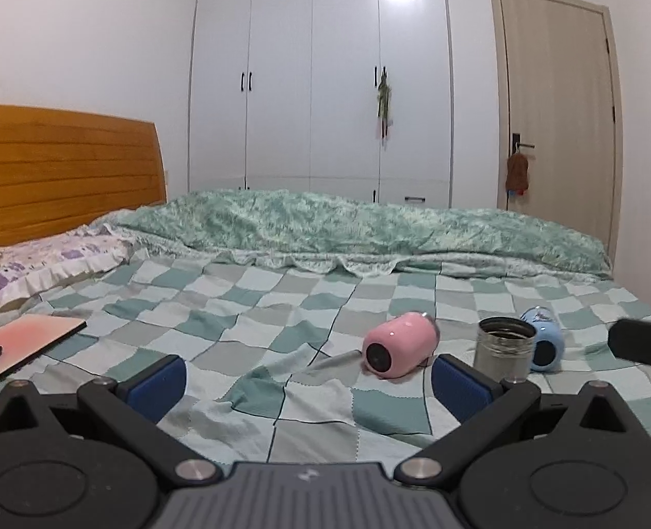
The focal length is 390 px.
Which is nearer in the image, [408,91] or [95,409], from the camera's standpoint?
[95,409]

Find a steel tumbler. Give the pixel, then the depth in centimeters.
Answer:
(504, 348), 33.5 centimeters

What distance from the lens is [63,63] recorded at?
1229 millimetres

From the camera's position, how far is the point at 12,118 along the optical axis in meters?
0.97

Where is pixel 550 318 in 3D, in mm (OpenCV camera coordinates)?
(374, 90, 557)

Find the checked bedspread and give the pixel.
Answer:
(260, 311)

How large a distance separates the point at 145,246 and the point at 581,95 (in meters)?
2.51

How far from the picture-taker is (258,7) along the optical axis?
210.2cm

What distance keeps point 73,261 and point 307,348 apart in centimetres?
73.8

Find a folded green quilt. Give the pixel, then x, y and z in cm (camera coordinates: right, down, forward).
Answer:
[363,228], at (12.1, -11.2, 120.4)

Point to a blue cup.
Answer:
[541,344]

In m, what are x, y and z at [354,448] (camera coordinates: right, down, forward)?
(0.032, 0.192, 0.370)

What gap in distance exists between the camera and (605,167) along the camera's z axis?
6.313ft

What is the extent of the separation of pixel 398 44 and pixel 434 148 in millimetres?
679

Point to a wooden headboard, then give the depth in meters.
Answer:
(28, 166), 1.074 meters

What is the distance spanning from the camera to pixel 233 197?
1380mm

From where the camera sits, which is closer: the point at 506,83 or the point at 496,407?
the point at 496,407

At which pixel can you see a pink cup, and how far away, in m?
(398, 344), 0.518 m

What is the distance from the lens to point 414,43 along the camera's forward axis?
6.556ft

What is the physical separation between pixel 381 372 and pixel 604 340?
45.1cm

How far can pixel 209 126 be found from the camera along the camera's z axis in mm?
2352

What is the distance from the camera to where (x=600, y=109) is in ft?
6.06

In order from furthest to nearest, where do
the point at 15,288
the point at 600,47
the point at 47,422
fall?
1. the point at 600,47
2. the point at 15,288
3. the point at 47,422
